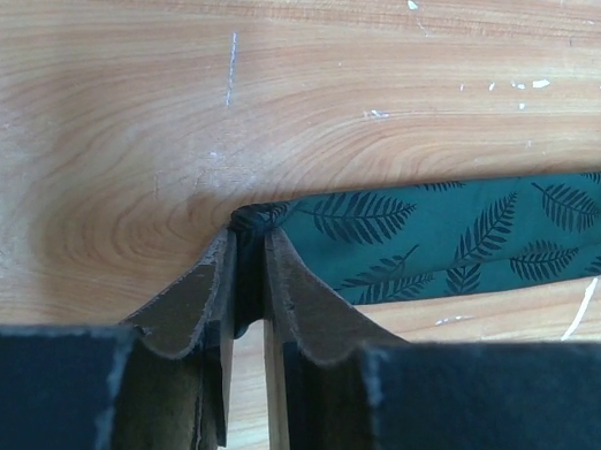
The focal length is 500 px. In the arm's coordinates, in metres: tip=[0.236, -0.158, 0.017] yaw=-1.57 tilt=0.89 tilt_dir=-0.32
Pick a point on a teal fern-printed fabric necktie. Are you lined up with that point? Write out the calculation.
Teal fern-printed fabric necktie: pixel (451, 237)
Spot straight below the gripper: (239, 231)
Gap right in the picture ≈ 0.081 m
Gap up in the picture ≈ -0.006 m
Picture right, in the arm's axes = (cos(yaw), sin(yaw)) = (cos(-1.57), sin(-1.57)) = (0.001, -1.000)
Picture up, in the arm's axes = (-sin(yaw), cos(yaw)) = (1.000, 0.001)
Move = gap right × picture right + gap up × picture up = 0.081 × (0.001, -1.000) + (-0.006) × (1.000, 0.001) = (-0.006, -0.081) m
New position = tip + move = (0.236, -0.158) + (-0.006, -0.081) = (0.230, -0.239) m
Distance to move = √((-0.006)² + (-0.081)²) = 0.081 m
Lined up (within 0.02 m)? 0.081 ≥ 0.02, so no
